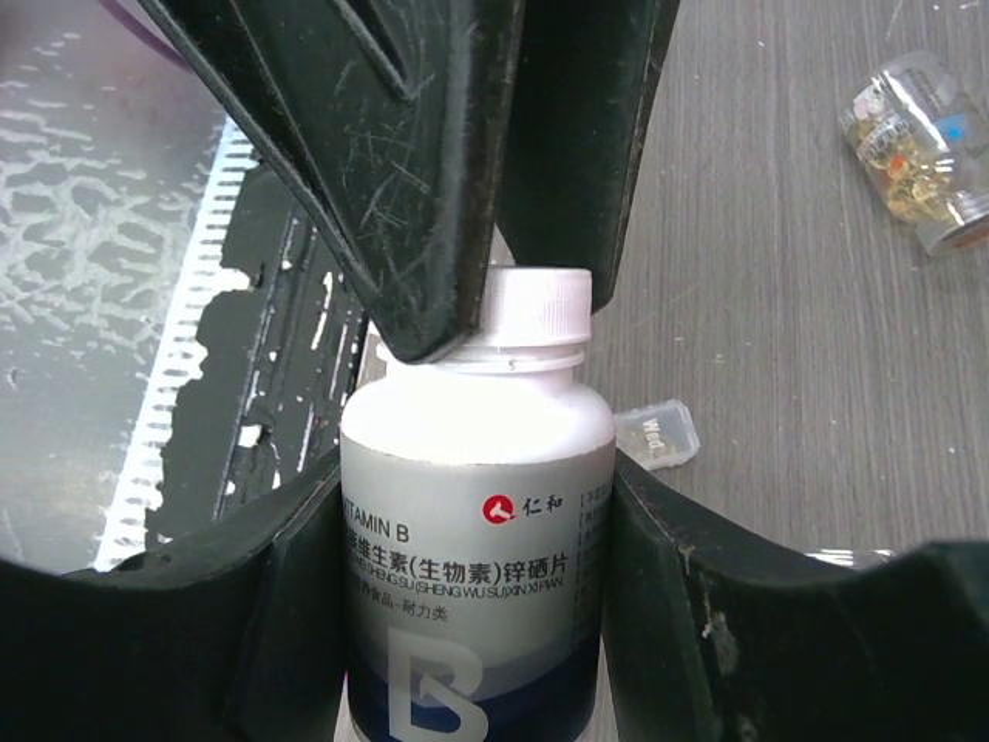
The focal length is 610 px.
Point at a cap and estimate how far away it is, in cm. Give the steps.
Position in the image: (533, 308)
Opposite edges: (528, 268), (528, 347)
Apparent span = 347 - 268 = 79 px
Actual span ≈ 1.2 cm
Depth = focal length × actual span / apparent span = 610 × 1.2 / 79 = 9.3 cm
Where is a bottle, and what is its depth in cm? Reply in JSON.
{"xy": [479, 452], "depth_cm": 9.0}
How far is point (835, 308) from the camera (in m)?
0.32
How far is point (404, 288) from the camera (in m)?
0.09
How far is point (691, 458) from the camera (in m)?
0.30
